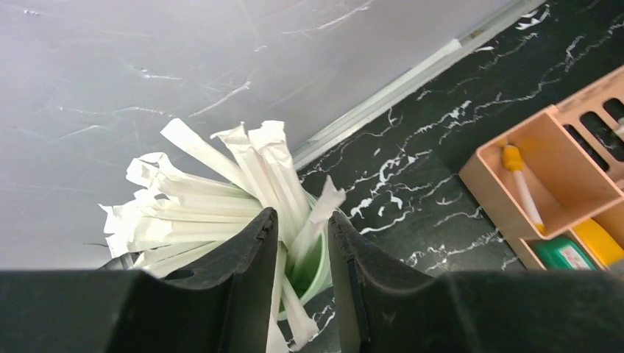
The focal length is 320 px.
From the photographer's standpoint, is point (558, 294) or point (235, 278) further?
point (235, 278)

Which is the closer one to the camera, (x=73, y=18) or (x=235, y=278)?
(x=235, y=278)

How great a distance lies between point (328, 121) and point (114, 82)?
0.253 meters

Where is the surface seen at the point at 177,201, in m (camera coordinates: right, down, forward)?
(-0.074, 0.013, 0.183)

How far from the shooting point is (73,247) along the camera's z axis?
357 mm

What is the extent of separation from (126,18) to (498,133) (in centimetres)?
35.0

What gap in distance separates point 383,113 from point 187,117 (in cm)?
22.4

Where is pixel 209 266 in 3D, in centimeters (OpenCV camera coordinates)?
(-2.5, 2.2, 8.2)

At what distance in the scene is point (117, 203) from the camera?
327 mm

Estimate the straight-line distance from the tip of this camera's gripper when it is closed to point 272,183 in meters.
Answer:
0.054

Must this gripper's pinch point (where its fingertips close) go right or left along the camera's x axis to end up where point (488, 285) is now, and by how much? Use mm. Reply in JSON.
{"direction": "right", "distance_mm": 21}

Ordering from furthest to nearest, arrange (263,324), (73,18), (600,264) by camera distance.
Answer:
(600,264), (73,18), (263,324)

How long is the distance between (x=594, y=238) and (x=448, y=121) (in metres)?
0.169

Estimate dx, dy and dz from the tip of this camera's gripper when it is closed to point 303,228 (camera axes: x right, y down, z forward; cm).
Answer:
(0.1, 1.4, 5.9)

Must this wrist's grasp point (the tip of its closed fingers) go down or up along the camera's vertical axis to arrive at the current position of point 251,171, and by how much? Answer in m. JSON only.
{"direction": "up", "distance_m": 0.022}

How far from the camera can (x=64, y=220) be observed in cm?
30.4

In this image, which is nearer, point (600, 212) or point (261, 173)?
point (261, 173)

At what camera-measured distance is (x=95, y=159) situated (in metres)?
0.256

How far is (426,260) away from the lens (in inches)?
13.23

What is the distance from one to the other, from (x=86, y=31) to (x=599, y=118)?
43.7 centimetres

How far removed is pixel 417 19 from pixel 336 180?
0.629ft

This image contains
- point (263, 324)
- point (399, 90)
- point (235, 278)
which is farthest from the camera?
point (399, 90)

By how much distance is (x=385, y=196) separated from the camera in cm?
36.0

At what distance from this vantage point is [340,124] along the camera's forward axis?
39.7 cm

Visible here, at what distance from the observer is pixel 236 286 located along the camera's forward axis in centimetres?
6.4

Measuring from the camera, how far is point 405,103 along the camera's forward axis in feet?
1.228

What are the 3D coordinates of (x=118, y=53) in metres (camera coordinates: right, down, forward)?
(-0.113, -0.076, 0.189)
